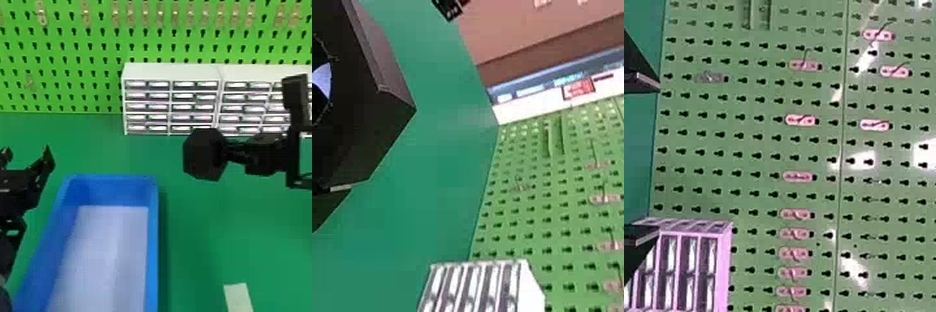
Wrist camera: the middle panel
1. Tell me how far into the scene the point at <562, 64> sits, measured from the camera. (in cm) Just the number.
255.9
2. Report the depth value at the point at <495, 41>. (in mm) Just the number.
2538
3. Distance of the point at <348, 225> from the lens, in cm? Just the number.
46.7
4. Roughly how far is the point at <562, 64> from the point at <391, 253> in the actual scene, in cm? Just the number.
247.3
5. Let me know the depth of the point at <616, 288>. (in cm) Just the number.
58.9
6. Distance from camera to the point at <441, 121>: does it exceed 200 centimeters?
no
